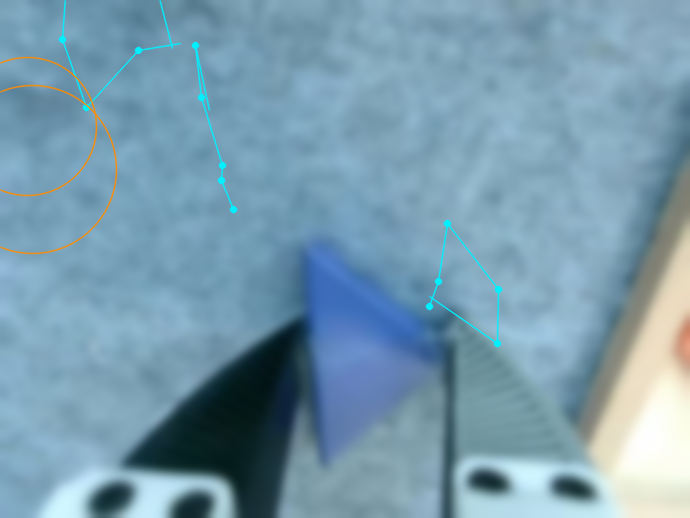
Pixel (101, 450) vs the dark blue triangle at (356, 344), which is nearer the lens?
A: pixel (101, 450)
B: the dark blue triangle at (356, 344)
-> B
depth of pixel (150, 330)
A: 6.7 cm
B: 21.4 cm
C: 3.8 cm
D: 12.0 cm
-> D
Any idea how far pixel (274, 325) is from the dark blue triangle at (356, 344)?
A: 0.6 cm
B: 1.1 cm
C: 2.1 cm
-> C
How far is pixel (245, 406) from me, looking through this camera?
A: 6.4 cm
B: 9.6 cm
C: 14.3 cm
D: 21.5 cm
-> B
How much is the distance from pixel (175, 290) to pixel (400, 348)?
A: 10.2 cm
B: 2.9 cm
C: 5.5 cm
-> C
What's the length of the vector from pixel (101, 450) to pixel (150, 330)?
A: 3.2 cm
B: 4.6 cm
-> B
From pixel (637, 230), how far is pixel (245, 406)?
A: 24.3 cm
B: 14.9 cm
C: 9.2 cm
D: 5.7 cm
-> C
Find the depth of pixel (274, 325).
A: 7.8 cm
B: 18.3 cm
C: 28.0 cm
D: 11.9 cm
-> D
